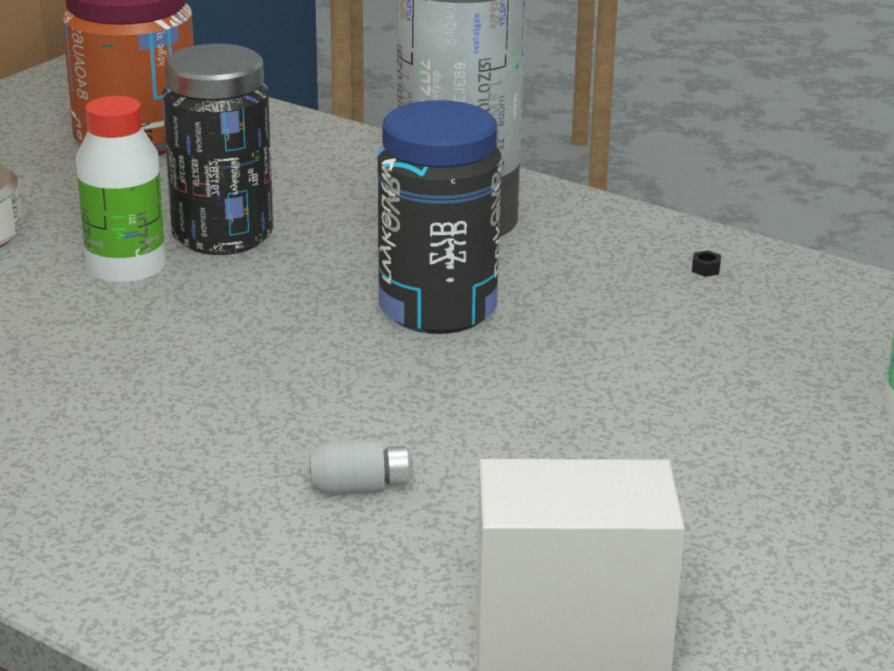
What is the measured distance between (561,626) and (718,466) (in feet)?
0.62

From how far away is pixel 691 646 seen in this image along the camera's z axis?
75.5cm

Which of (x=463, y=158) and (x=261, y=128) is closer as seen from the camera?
(x=463, y=158)

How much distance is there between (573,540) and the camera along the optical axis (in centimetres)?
69.7

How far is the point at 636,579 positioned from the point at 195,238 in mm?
444

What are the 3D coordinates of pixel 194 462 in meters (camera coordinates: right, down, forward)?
(-0.122, 0.061, 0.873)

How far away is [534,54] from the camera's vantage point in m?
3.46

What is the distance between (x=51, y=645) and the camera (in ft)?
2.47

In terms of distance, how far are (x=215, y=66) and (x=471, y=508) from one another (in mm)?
329

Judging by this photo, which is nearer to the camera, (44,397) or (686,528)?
(686,528)

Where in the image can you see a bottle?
(120, 193)

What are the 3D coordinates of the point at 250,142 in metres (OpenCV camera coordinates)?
(-0.113, -0.110, 1.038)

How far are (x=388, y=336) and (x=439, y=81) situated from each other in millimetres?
158

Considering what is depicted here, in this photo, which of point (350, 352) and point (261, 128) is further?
point (261, 128)

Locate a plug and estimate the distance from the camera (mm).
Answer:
[359,466], 837 mm

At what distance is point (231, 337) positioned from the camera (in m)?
0.98

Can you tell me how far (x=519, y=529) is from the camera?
0.69 metres

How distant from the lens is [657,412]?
91.9 cm

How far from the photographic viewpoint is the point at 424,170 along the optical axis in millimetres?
940
